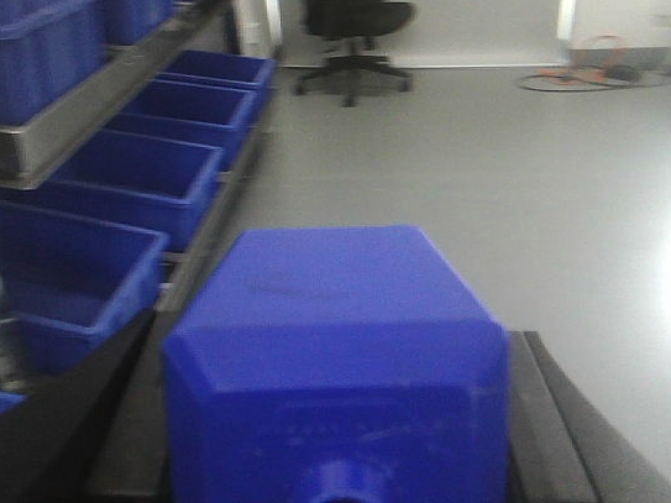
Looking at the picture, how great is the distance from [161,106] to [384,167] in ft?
3.044

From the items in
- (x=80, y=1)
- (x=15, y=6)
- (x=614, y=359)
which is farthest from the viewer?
(x=614, y=359)

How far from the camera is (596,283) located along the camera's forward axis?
5.866 ft

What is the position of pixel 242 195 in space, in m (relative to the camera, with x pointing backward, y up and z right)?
(-2.386, 0.221, -0.369)

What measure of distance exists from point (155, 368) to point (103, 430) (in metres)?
0.016

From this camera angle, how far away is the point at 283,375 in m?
0.074

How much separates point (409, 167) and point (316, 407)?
8.195 feet

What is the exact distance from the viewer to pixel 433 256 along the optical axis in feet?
0.336

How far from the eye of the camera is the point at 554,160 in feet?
8.205

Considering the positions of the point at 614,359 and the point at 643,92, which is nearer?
the point at 614,359

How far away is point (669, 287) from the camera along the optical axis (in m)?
1.750

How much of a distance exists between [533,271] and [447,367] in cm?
187.3

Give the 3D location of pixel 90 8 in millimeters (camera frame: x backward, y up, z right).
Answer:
(-1095, 447, -449)

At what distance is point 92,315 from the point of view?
1.344m

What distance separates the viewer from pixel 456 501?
3.09 inches

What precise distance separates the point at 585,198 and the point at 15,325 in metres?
1.885

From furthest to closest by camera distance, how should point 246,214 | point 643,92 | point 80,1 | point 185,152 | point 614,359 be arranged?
1. point 643,92
2. point 246,214
3. point 185,152
4. point 614,359
5. point 80,1

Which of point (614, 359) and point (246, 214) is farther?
point (246, 214)

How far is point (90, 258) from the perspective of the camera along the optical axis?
1423 mm

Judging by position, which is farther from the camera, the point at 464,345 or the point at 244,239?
the point at 244,239

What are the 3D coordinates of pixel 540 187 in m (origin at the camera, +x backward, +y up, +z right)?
(-2.308, 0.245, 0.777)

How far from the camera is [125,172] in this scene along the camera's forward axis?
1822 millimetres

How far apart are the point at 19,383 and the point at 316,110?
91.09 inches
